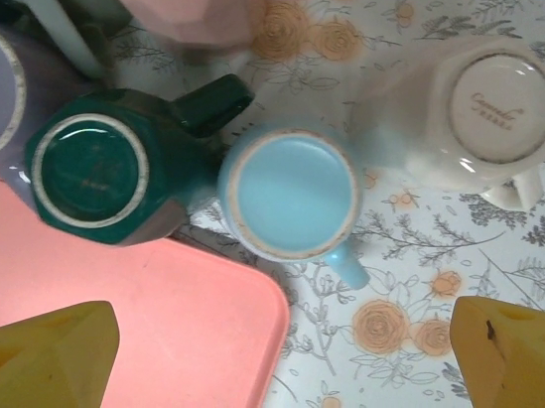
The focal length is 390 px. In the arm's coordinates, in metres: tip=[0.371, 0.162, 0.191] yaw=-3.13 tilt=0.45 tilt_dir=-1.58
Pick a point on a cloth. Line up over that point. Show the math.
Cloth: pixel (476, 229)
Going straight down, the gripper lands at: (280, 254)
Error right in the picture ≈ 0.139 m
Error up in the picture ≈ -0.008 m, after correcting for the viewing angle (in raw pixels, the point is above the landing spot)
Picture right, in the arm's axes = (cos(yaw), sin(yaw)) = (cos(-3.13), sin(-3.13)) = (-1.000, -0.012)
Picture up, in the arm's axes = (-sin(yaw), cos(yaw)) = (0.012, -1.000)
Move = error right * picture right + error up * picture up = 0.139 * (-1.000, -0.012) + (-0.008) * (0.012, -1.000) = (-0.139, 0.006) m
Goal = tip + move = (0.371, 0.162) + (-0.139, 0.006) = (0.232, 0.168) m
Length of the move = sqrt((-0.139)^2 + 0.006^2) = 0.139 m
Lined up to begin with (within 0.02 m)? 0.139 >= 0.02, so no
